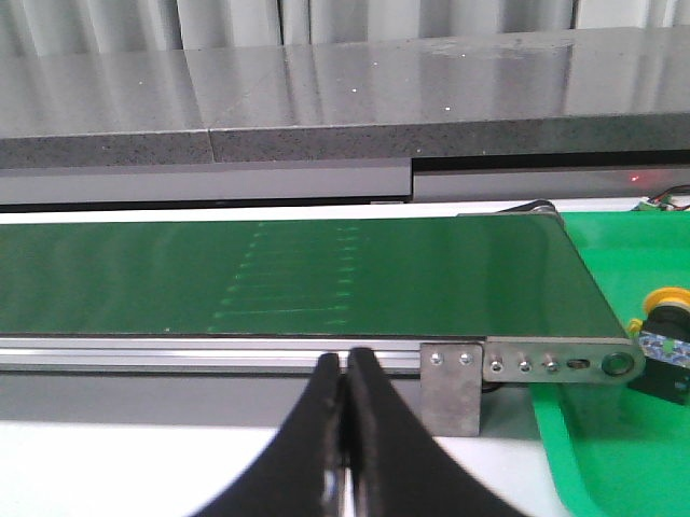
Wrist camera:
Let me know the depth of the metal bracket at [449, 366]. 29.1 cm
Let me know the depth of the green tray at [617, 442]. 29.6 cm
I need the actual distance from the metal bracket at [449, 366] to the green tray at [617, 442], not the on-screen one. 10.3 cm
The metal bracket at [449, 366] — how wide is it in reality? 3.3 cm
